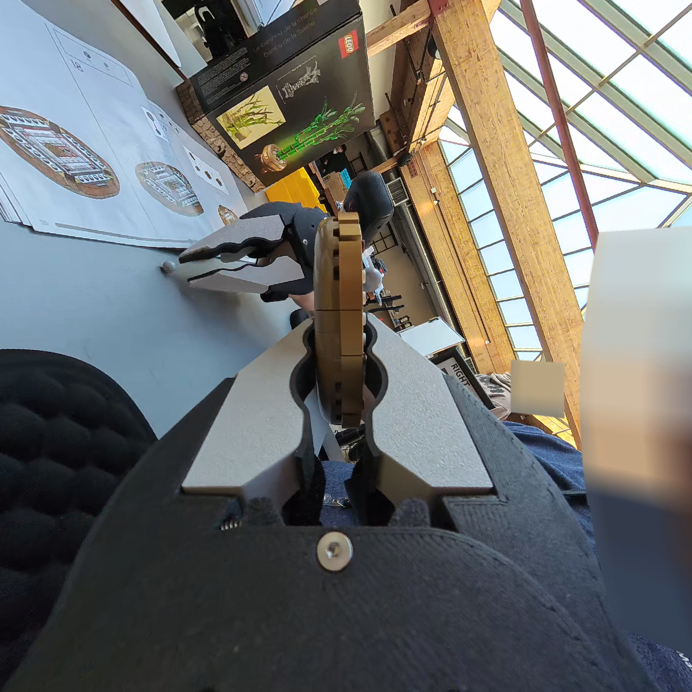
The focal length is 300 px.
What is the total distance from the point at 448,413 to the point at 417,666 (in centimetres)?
5.2

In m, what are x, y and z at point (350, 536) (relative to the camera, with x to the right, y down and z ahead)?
(0.001, 0.033, 0.052)

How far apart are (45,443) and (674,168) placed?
7711 millimetres

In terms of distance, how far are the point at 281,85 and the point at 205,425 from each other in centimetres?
50.3

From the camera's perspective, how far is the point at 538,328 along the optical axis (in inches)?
179.06

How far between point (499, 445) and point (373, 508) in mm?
237

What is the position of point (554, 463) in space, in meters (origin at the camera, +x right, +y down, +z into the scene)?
(0.237, 0.135, 0.340)

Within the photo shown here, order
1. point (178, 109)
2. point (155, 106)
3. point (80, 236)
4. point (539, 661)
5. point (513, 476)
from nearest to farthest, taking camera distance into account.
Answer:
point (539, 661) → point (513, 476) → point (80, 236) → point (155, 106) → point (178, 109)

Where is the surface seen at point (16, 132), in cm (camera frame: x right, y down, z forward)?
(-18.2, -11.8, 16.2)

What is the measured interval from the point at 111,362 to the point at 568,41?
7.037 meters

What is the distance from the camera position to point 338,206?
6.484 ft

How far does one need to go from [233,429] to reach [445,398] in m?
0.059

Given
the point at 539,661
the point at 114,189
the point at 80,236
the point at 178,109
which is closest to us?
the point at 539,661

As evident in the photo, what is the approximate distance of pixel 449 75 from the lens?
4021 mm

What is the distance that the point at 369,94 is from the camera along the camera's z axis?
47.9 cm

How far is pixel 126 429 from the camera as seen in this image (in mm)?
137

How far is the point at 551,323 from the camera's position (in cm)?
444.4

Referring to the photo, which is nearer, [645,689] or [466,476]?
[645,689]

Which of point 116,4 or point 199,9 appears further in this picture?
point 199,9

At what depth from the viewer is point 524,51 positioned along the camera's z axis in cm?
491.3

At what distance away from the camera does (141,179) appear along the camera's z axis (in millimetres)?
243

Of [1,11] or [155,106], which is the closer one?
[1,11]

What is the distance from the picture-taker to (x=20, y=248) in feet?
0.465
